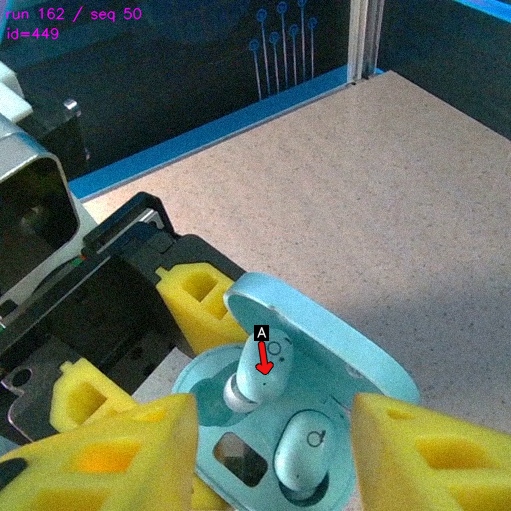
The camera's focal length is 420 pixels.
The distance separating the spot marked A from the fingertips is 0.025 metres.
